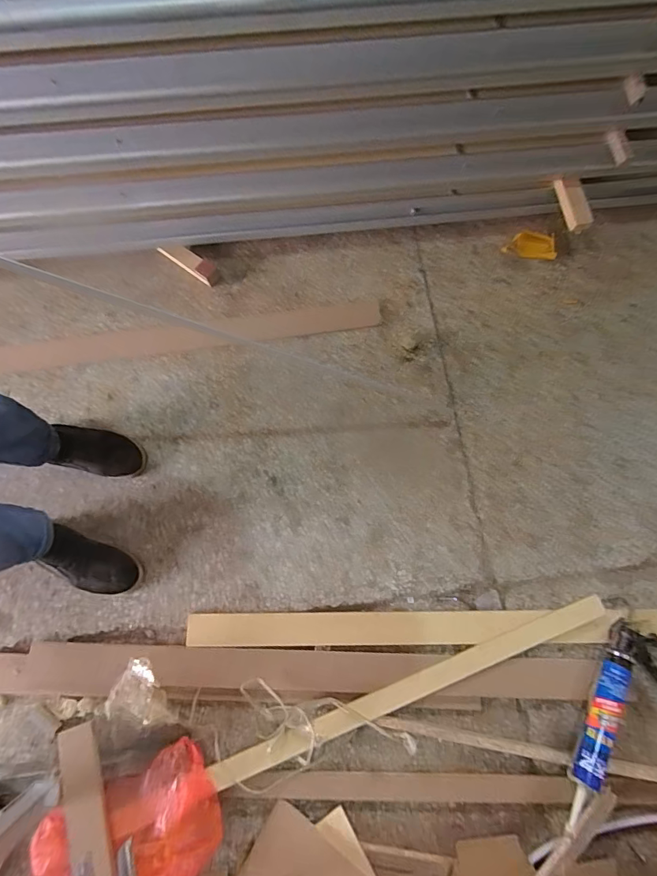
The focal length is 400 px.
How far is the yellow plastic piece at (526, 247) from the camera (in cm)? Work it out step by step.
Edge pixels: (502, 247), (557, 255)
Physical span ≈ 14.3 cm
Span in pixels = √((557 - 502)² + (255 - 247)²) = 56 px
Depth = focal length · physical span / span in pixels = 400 · 14.3 / 56 = 102.1 cm
